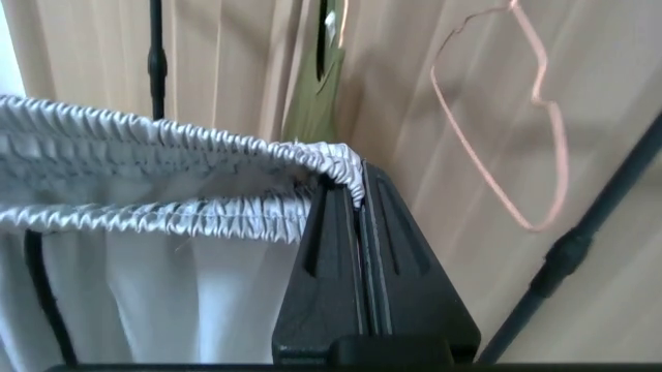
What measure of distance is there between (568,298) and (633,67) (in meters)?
0.43

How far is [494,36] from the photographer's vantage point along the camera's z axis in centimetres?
51.2

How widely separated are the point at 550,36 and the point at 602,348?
61.9 centimetres

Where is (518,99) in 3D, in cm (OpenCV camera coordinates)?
(30.4, -14.1, 53.9)

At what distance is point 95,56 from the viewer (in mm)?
841

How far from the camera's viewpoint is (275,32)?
0.64m

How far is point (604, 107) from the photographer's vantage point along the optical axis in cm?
50.0

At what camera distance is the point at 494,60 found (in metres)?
0.53

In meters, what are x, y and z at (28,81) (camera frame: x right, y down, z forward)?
(-0.932, -0.327, 1.018)

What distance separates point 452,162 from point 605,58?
0.26m

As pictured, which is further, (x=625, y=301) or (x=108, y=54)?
(x=108, y=54)

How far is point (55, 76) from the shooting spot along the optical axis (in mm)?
957

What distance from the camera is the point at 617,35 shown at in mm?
458

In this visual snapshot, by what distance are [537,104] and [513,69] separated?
69 millimetres

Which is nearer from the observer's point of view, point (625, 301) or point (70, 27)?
point (625, 301)

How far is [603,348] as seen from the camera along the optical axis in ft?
2.19

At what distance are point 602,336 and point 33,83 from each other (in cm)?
161.6

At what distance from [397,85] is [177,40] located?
1.598 ft

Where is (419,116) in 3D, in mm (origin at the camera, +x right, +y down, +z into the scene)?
(162, -129, 610)

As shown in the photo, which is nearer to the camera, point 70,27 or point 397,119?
point 397,119

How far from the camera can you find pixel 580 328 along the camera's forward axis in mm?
669
